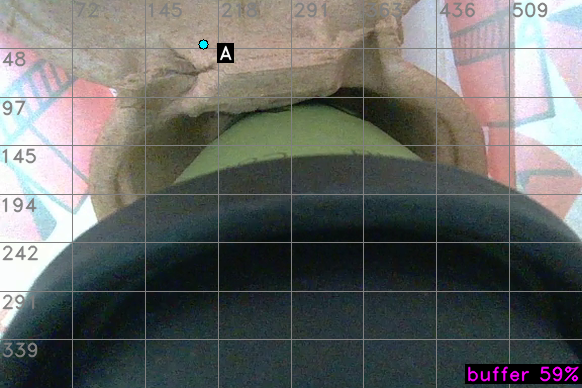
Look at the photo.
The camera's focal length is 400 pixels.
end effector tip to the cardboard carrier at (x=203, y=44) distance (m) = 0.095
